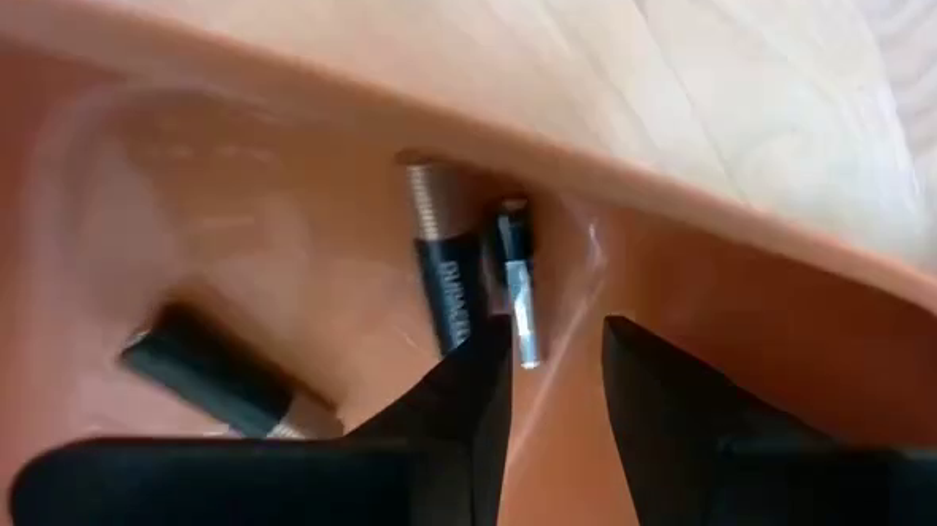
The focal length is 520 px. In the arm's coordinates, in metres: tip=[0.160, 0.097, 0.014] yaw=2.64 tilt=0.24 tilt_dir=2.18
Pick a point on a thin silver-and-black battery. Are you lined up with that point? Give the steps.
Thin silver-and-black battery: pixel (515, 278)
Where the gripper would land: (529, 266)
Gap right in the image ≈ -0.003 m
Gap up in the image ≈ -0.003 m
Image right, in the arm's axes = (cos(yaw), sin(yaw)) = (cos(2.64), sin(2.64)) = (-0.877, 0.481)
Image up, in the arm's axes = (-sin(yaw), cos(yaw)) = (-0.481, -0.877)
Move = gap right * image right + gap up * image up = -0.003 * (-0.877, 0.481) + (-0.003) * (-0.481, -0.877) = (0.004, 0.001) m
New position = tip + move = (0.160, 0.097) + (0.004, 0.001) = (0.164, 0.098) m
Distance to move = sqrt(0.004^2 + 0.001^2) = 0.004 m
Lined up (within 0.02 m)? 0.004 < 0.02, so yes
